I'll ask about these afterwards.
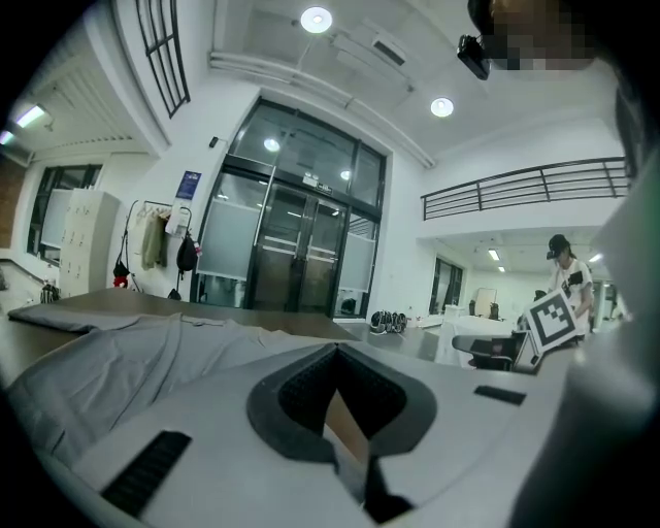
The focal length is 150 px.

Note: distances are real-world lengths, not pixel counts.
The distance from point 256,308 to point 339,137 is 13.9 feet.
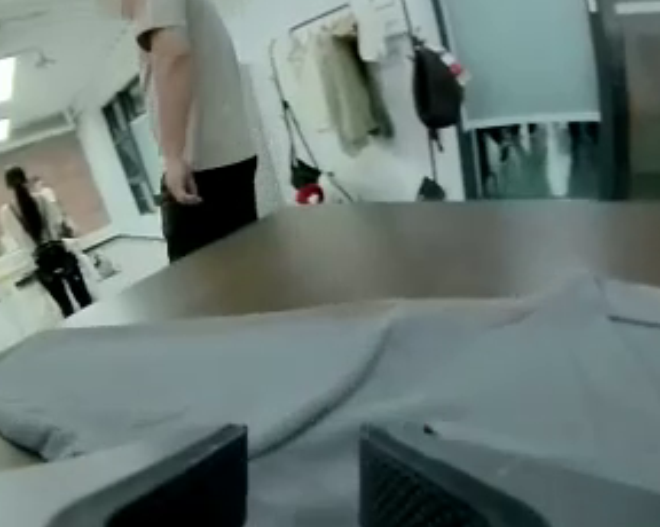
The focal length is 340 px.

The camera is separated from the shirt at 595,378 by 0.5 feet.
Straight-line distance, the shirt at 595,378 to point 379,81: 7.5 feet.
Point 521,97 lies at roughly 6.4 feet from the camera.
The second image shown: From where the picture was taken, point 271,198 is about 9.9 feet away.
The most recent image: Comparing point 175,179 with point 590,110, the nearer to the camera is point 175,179.
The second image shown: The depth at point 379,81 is 6.8 feet.
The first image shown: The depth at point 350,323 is 10.7 feet.
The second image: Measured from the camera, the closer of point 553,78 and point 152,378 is point 152,378.
